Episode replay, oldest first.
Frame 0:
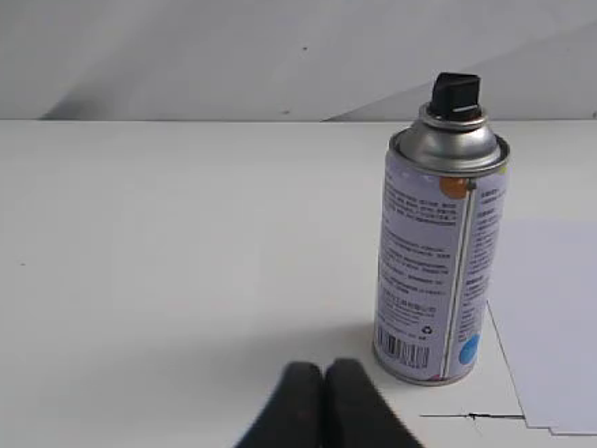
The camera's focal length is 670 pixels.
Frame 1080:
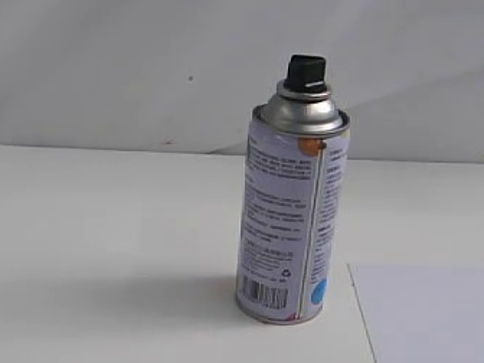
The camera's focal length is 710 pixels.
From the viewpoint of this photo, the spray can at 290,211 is 41.8 cm away.
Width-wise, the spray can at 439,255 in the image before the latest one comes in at 5.7 cm.
